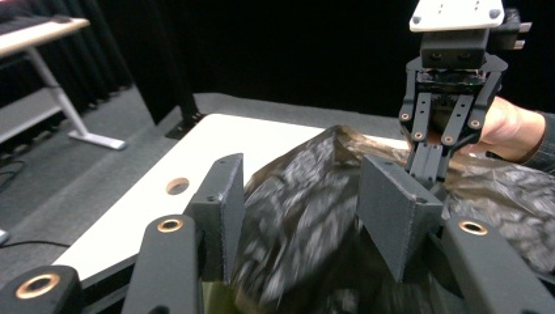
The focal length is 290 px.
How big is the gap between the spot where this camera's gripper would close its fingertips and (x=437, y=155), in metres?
0.140

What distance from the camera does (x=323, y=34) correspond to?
1241 millimetres

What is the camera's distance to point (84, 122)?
2.150 m

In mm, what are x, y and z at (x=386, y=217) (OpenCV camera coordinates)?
(32, 18, 84)

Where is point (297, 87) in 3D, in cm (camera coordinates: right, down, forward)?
(10.5, -36.7, 148.6)

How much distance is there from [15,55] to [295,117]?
1.714 m

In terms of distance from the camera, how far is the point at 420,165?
0.676 feet

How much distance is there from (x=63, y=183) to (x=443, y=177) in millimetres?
1980

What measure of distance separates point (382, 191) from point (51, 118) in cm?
263.2

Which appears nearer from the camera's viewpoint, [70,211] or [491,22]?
[491,22]

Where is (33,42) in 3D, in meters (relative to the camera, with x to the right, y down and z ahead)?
(-1.186, -0.558, 1.370)

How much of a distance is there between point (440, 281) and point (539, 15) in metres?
1.159

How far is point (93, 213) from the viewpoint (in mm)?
1424

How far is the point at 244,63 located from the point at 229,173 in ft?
5.128

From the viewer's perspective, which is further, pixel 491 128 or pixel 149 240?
pixel 491 128

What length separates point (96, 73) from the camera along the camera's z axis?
7.428 ft

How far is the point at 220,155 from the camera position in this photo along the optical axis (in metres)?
0.606

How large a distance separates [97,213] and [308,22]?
1.372 metres

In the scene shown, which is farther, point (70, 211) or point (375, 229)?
point (70, 211)

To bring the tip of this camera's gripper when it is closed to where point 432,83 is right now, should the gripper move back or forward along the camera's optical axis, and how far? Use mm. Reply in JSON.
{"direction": "forward", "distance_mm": 116}

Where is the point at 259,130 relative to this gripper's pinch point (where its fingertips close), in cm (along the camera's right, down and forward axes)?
(-5.1, -7.0, 54.9)

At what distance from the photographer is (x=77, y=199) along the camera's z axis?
4.989 feet

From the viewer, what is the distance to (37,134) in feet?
6.598

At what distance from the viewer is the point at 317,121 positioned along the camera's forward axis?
1.519 metres

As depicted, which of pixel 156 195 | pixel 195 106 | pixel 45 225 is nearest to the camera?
pixel 156 195

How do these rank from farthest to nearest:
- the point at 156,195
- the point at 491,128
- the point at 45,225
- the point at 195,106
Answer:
the point at 195,106, the point at 45,225, the point at 156,195, the point at 491,128

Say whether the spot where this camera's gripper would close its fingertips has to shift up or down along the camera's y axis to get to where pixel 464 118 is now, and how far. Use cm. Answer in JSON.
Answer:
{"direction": "up", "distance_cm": 3.7}
